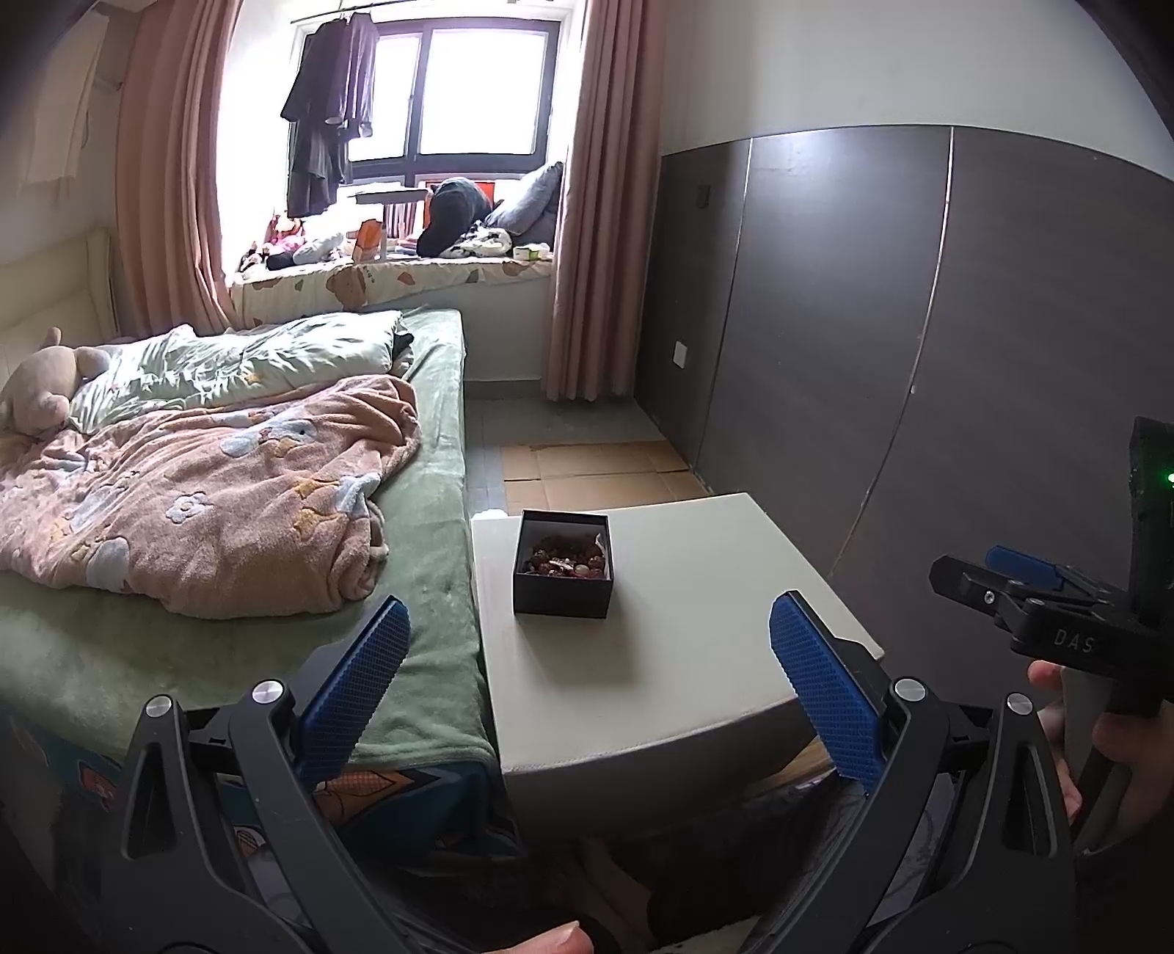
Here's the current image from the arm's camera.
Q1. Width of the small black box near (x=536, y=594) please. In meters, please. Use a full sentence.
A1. The width of the small black box near (x=536, y=594) is 0.118 meters.

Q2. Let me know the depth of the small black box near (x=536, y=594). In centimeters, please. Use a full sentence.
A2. The range from the camera to the small black box near (x=536, y=594) is 46.8 centimeters.

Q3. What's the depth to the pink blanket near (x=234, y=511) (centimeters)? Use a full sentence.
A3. The pink blanket near (x=234, y=511) is at a depth of 43.6 centimeters.

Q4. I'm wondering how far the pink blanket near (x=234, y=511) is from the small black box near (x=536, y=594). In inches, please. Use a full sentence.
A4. Between the small black box near (x=536, y=594) and the pink blanket near (x=234, y=511), the distance is 15.7 inches.

